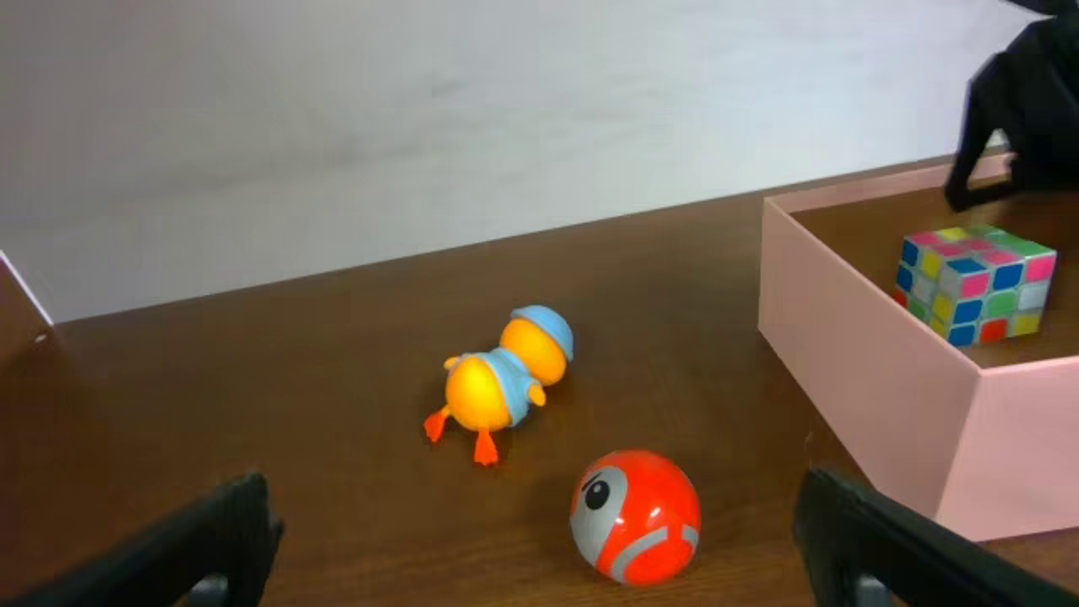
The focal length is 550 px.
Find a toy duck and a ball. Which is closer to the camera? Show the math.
Toy duck: pixel (536, 336), depth ≈ 37.3 cm
Ball: pixel (634, 508), depth ≈ 22.6 cm
Comparison: 22.6 < 37.3
Closer to the camera: ball
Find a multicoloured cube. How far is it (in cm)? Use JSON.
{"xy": [975, 272], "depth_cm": 29.7}
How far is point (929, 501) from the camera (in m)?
0.226
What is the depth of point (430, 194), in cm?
60.1
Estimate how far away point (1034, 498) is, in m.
0.219
